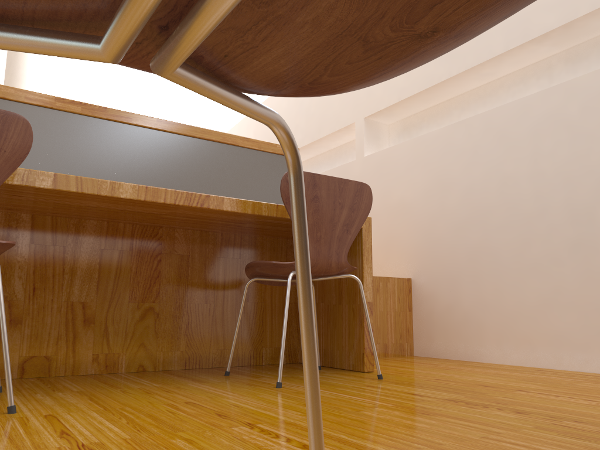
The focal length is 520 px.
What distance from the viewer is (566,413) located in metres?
1.17

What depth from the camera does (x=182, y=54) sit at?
24 centimetres

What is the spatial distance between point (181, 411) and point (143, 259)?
3.11 ft

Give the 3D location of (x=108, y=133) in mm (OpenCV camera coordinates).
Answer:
(-759, -360, 2054)

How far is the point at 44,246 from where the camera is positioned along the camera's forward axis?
1.83m

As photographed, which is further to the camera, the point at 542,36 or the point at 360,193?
the point at 542,36

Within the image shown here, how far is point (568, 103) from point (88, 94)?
21.2ft

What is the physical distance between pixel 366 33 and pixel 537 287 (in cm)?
225

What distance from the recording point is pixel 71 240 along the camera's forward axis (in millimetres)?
1883

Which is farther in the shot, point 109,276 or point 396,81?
point 396,81

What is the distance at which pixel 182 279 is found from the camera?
6.87ft

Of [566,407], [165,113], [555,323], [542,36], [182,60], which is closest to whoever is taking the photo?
[182,60]

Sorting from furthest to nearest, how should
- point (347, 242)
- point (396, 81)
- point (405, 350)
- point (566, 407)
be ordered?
point (396, 81) > point (405, 350) > point (347, 242) > point (566, 407)

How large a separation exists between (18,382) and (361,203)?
4.15 feet

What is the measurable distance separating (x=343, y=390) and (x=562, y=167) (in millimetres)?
1404

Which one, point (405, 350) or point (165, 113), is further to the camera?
point (165, 113)

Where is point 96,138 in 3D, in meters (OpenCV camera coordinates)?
(-0.79, -0.34, 2.03)

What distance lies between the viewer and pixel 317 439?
0.40 metres

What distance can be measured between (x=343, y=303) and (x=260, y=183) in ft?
2.28

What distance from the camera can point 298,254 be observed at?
401mm

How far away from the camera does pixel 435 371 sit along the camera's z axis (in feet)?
6.65

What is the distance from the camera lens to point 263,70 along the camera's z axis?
0.30 metres

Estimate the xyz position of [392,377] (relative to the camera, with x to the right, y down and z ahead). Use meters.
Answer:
(0.33, 0.54, 1.85)
